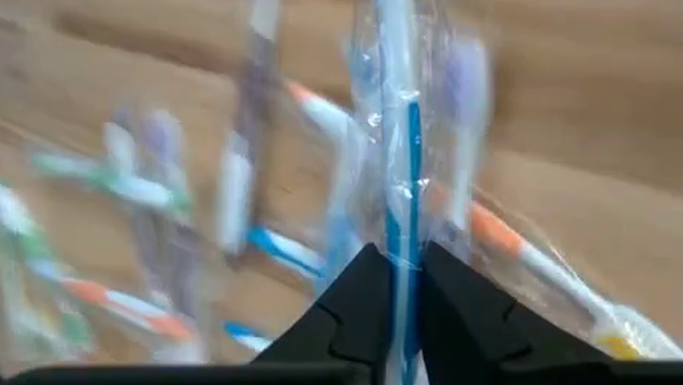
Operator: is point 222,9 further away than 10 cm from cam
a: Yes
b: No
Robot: a
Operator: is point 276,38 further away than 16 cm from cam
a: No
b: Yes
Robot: b
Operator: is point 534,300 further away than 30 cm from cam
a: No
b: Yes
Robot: a
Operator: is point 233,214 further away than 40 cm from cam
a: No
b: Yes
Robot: a
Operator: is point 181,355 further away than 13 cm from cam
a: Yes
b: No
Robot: a
